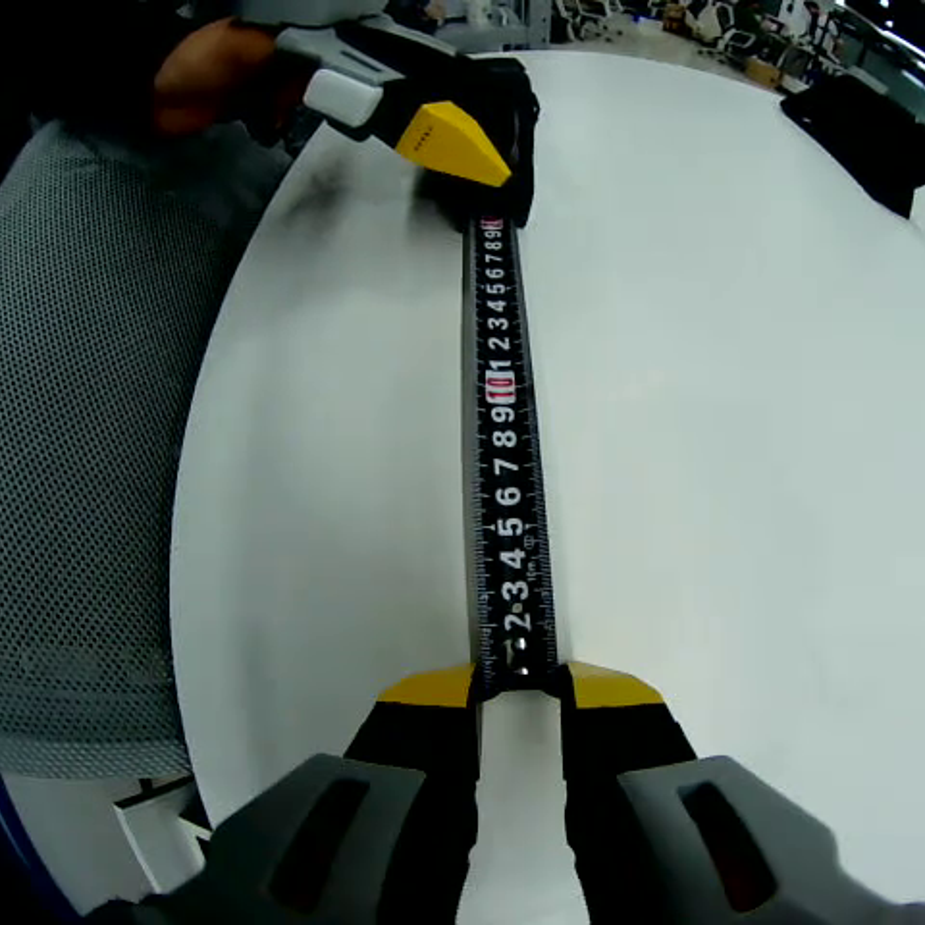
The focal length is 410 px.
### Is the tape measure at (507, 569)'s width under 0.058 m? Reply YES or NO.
YES

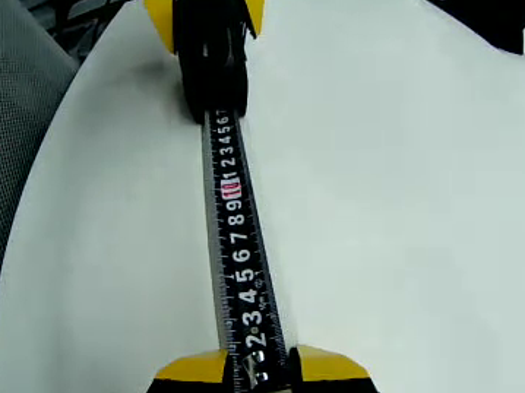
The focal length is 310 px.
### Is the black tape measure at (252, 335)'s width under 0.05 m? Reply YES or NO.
YES

